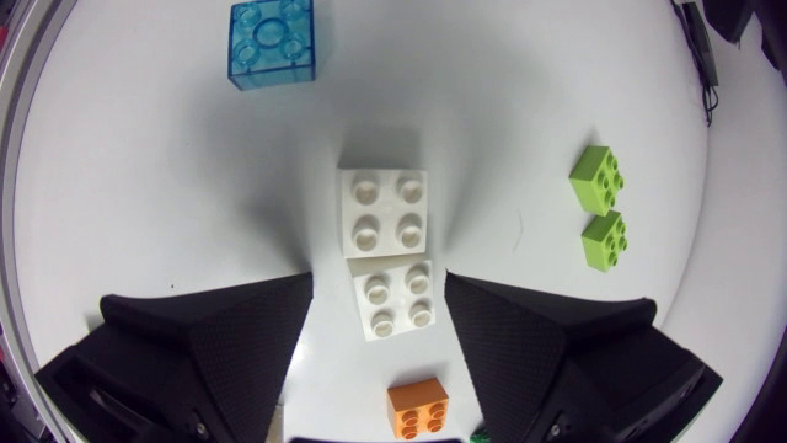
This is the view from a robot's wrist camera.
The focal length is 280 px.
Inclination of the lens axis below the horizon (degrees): 69
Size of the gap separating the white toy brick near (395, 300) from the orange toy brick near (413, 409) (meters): 0.054
